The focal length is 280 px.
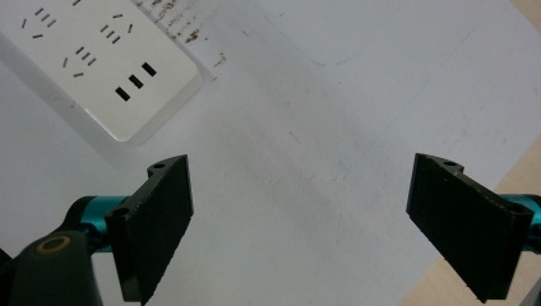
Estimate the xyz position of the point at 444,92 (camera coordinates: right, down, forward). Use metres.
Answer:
(0.172, -0.059, 0.271)

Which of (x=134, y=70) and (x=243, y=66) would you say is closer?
(x=134, y=70)

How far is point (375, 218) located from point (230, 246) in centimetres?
13.6

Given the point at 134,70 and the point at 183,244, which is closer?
the point at 134,70

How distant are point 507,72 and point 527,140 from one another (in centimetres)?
7.3

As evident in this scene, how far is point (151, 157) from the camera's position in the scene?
0.791ft

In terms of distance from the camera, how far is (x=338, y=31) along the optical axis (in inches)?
10.39

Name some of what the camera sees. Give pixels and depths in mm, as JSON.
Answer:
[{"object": "strip", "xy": [109, 63], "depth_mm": 214}]

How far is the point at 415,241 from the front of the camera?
0.260 m

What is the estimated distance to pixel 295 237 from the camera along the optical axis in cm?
24.9

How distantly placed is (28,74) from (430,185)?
30.6 cm

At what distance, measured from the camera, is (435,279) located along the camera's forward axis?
0.264 meters

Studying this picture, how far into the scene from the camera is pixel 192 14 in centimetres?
25.1

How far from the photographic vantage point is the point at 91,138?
0.237m

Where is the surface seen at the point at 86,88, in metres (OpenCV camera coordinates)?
(-0.141, -0.049, 0.212)

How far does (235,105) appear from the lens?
25.0 cm

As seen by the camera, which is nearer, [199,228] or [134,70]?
[134,70]

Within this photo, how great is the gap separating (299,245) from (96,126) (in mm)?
206
